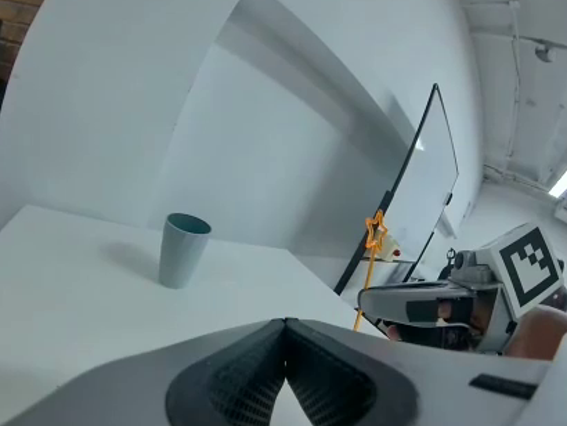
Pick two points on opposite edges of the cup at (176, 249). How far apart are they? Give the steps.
Real size ≈ 6.5 cm
Edges: (162, 245), (200, 258)
Size in the image = √((200 - 162)² + (258 - 245)²) = 40 px
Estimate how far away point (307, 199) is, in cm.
99.1
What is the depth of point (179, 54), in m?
0.357
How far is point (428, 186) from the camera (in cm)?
105.4
